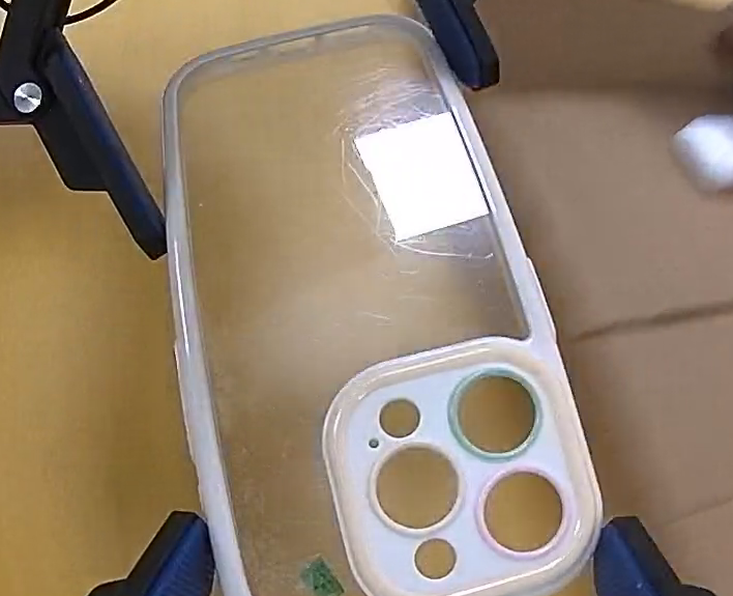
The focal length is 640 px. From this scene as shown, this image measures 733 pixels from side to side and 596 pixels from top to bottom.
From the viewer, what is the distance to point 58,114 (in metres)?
0.139

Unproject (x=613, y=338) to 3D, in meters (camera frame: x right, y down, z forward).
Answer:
(0.109, 0.017, 0.265)

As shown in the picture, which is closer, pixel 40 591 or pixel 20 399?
pixel 40 591

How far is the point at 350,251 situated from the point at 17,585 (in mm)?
184

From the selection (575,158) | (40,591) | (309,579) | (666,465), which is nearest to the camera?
(309,579)

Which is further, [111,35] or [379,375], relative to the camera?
[111,35]

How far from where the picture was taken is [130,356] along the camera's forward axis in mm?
255

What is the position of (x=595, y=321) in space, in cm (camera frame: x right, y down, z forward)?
(10.2, 1.0, 27.0)

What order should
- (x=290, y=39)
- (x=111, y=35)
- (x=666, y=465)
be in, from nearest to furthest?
(x=290, y=39)
(x=666, y=465)
(x=111, y=35)

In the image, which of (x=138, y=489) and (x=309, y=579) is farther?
(x=138, y=489)

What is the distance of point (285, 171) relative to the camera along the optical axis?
0.464 ft

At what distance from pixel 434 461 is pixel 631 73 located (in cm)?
36.6

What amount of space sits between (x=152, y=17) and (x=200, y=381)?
1.236ft

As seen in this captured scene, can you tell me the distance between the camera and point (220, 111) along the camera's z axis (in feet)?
0.493

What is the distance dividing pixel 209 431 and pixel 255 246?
40 mm

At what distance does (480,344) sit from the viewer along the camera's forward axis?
0.116 meters

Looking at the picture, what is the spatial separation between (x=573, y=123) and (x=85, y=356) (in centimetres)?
28.6

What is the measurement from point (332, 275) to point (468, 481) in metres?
0.050

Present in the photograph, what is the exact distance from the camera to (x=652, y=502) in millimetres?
223

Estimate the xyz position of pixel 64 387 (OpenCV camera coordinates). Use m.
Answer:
(-0.127, 0.035, 0.244)

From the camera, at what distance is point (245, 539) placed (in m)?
0.111

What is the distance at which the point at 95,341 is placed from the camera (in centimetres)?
25.7

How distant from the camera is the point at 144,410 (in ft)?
0.791
